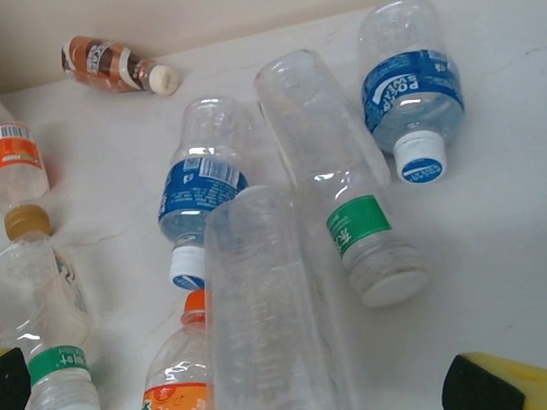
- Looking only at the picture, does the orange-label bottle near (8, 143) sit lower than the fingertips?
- No
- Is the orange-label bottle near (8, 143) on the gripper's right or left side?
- Left
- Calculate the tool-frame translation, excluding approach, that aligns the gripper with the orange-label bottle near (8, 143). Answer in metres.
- Left by 0.242 m / down by 0.059 m
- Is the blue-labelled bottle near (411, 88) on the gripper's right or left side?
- Right
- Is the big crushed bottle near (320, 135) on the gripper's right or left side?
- Right
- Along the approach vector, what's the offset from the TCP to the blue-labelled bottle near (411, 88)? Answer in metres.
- 0.219 m
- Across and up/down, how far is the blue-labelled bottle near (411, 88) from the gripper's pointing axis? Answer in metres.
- Right by 0.116 m / up by 0.024 m
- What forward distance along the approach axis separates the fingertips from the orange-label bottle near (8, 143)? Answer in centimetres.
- 37.2 cm
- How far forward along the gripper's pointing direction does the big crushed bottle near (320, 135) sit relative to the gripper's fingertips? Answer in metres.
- 0.218 m
